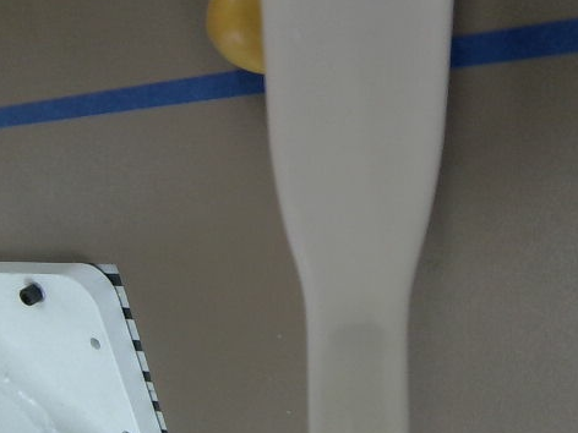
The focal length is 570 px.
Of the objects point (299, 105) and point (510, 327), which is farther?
point (510, 327)

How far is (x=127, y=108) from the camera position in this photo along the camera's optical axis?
0.828 feet

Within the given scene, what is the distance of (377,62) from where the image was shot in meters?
0.115

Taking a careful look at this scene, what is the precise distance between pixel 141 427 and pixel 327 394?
0.721 feet

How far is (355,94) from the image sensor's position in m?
0.116

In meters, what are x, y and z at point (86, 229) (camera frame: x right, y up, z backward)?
(-0.102, -0.007, -0.290)

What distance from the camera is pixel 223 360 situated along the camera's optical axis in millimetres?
284

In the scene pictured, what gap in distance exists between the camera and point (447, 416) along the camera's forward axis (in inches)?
9.48

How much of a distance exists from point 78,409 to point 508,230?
0.842 ft

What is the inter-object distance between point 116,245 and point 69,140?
55mm

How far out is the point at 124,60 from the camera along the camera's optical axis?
244mm

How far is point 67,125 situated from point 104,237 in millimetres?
57

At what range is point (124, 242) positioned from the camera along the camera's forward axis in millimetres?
283

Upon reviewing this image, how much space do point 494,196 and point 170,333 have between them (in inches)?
6.93

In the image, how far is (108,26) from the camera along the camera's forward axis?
9.49 inches

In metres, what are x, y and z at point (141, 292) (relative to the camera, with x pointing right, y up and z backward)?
(-0.075, -0.039, -0.291)

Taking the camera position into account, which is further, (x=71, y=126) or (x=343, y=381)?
(x=71, y=126)

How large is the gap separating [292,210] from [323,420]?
48 millimetres

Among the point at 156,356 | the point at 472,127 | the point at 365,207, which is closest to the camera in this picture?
the point at 365,207

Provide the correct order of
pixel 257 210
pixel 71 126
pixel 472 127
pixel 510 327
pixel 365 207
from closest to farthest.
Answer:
pixel 365 207
pixel 472 127
pixel 510 327
pixel 257 210
pixel 71 126

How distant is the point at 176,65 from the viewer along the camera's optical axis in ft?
0.768

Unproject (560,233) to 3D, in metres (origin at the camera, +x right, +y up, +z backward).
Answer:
(0.094, -0.006, -0.194)

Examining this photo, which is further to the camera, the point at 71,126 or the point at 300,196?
the point at 71,126
